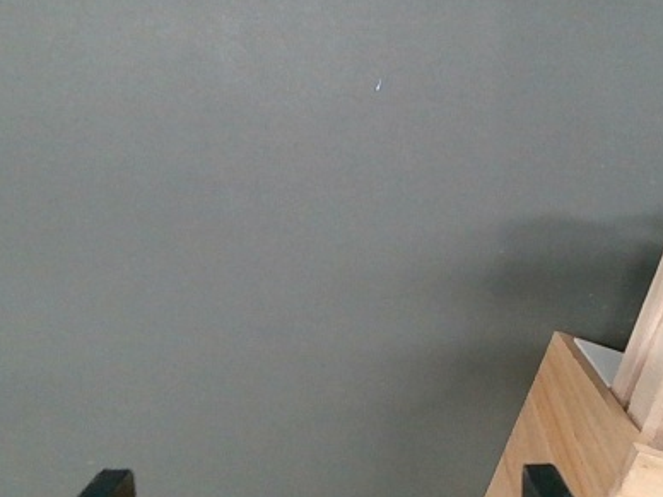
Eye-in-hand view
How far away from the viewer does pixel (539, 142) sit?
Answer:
It's about 21 in away.
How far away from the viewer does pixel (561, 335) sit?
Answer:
It's about 21 in away.
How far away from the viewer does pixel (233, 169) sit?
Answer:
It's about 22 in away.
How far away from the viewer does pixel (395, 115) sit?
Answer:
It's about 21 in away.
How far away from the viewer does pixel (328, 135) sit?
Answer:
It's about 21 in away.
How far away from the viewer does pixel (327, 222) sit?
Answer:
It's about 22 in away.
